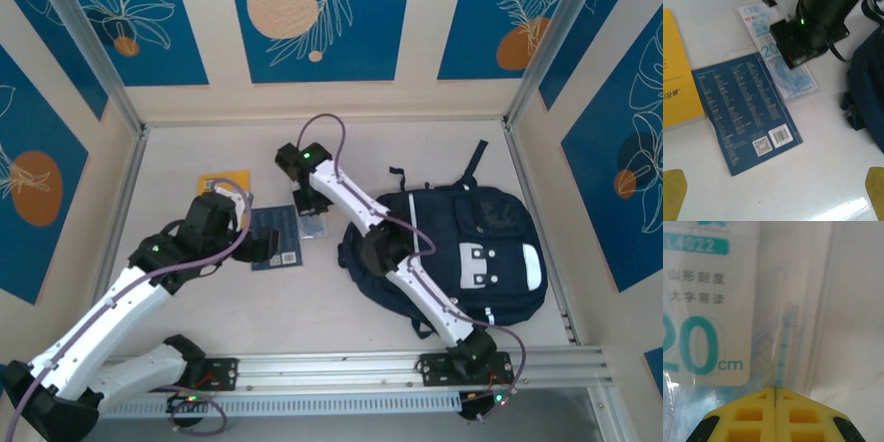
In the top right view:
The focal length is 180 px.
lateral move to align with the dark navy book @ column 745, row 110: 5 cm to the left
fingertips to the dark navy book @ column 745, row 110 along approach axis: 20 cm
